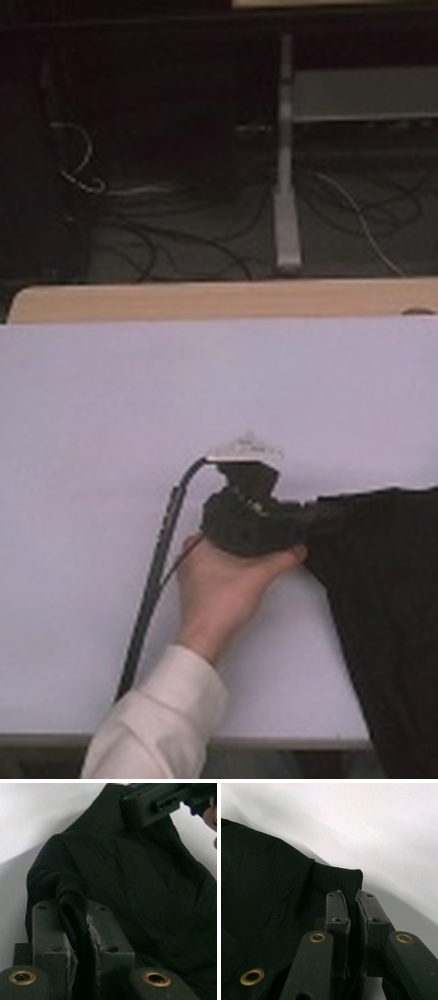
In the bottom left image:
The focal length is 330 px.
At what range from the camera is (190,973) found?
21.4 centimetres

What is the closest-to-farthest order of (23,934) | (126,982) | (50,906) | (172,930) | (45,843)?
(126,982), (50,906), (23,934), (45,843), (172,930)

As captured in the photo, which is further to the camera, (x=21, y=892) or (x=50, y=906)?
(x=21, y=892)

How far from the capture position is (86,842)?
0.708 ft

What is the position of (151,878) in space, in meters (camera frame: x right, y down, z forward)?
(0.030, -0.009, 0.245)

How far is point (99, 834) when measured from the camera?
229 mm

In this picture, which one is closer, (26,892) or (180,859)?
(26,892)

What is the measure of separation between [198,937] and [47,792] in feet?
0.513

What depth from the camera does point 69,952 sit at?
8.3 cm

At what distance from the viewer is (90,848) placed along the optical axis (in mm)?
215

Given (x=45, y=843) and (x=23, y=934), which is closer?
(x=23, y=934)

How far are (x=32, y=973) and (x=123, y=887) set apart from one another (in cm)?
15.3

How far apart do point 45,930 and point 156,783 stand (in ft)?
0.547

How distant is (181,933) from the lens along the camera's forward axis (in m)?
0.234

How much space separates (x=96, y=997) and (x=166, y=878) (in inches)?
7.17

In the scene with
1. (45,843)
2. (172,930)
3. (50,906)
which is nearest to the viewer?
(50,906)

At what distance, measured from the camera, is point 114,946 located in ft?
0.278

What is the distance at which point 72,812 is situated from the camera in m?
0.264

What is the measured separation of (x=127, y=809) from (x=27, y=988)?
180mm

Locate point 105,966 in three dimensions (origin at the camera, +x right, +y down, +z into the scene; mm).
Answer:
(-1, 19, 81)

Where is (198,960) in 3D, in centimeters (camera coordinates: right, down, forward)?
(5.7, 4.5, 22.5)

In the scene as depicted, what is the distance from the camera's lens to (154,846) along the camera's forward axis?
0.863ft

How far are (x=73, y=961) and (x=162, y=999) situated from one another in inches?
1.02
